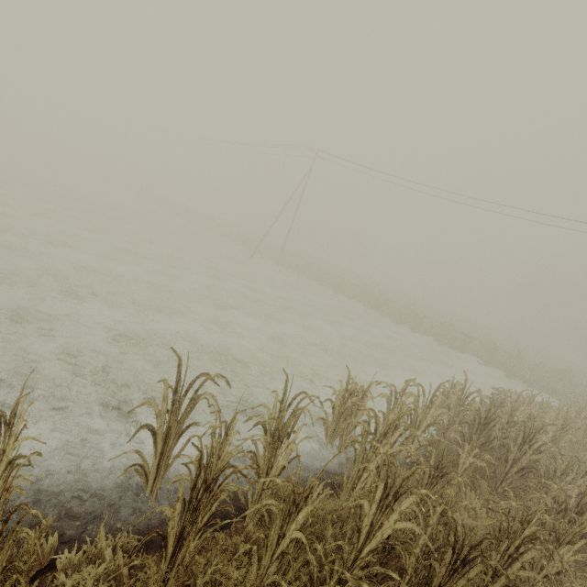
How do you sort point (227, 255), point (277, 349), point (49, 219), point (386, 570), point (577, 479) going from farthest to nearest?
point (227, 255)
point (49, 219)
point (277, 349)
point (577, 479)
point (386, 570)

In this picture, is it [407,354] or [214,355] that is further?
[407,354]

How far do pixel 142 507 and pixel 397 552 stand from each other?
10.3ft

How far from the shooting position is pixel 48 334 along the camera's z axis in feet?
21.4

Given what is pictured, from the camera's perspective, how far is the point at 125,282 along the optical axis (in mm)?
11336

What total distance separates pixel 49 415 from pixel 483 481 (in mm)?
7635

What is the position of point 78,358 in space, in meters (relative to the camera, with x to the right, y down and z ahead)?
(-4.52, 1.36, 6.16)

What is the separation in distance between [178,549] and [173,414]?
1.38m

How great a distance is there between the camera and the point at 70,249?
12539 mm

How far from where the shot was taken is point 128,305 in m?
9.55

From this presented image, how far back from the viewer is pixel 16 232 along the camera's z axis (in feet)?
39.2

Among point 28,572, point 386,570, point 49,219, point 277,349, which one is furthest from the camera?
point 49,219

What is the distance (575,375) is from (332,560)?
88.2ft

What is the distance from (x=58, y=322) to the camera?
7133 mm

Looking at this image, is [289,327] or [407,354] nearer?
[289,327]

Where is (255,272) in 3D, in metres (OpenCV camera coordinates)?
(-3.32, -1.80, 25.56)

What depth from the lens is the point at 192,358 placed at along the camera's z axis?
799 centimetres

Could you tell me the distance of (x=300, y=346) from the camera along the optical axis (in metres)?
12.5

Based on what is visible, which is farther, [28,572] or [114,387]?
[114,387]

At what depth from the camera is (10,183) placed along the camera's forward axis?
73.2 ft
